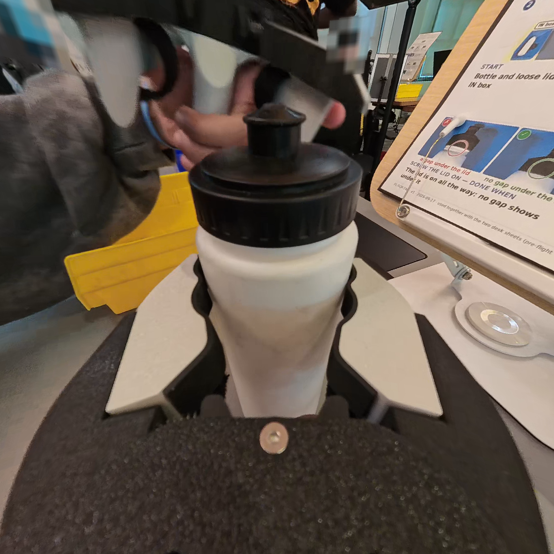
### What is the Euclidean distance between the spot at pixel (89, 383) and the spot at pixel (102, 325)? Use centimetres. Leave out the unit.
28.4

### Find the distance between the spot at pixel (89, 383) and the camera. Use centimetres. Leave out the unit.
6.3

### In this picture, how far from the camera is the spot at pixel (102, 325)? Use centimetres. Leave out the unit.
29.0

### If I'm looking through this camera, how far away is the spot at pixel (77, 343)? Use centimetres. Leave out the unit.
27.2

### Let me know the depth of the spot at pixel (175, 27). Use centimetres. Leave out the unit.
13.3

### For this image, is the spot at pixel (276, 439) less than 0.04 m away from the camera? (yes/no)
no

